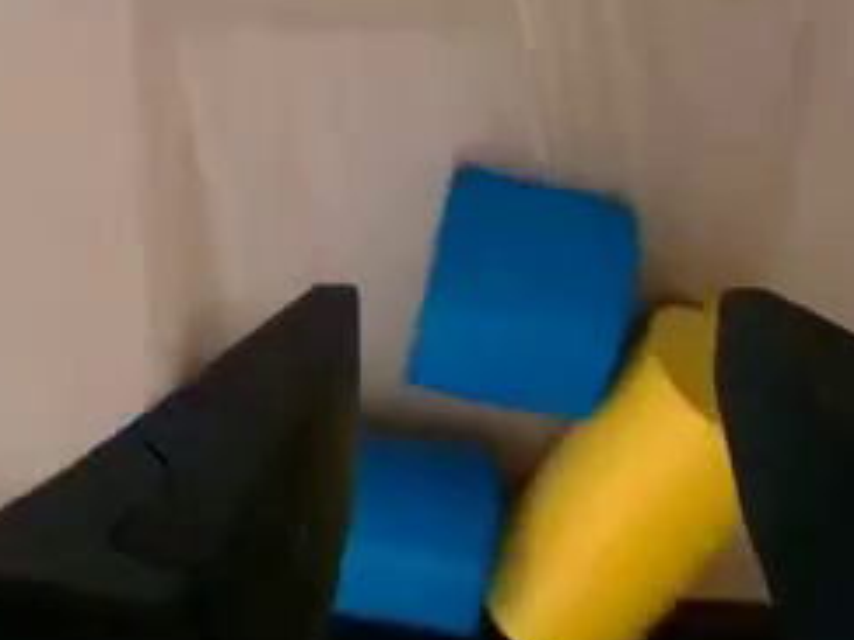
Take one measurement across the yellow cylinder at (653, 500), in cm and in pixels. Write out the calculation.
True size ≈ 3.1 cm
Edge pixels: (566, 435), (723, 552)
Size in pixels = √((723 - 566)² + (552 - 435)²) = 196 px
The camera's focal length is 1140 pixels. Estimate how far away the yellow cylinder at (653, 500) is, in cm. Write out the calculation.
Distance from the camera = focal length × true size / size in pixels = 1140 × 3.1 / 196 = 18.0 cm
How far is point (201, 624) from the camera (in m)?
0.06
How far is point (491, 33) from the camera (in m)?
0.17
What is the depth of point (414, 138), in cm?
17.9
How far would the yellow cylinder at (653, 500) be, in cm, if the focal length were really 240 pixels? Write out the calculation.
Distance from the camera = focal length × true size / size in pixels = 240 × 3.1 / 196 = 3.8 cm
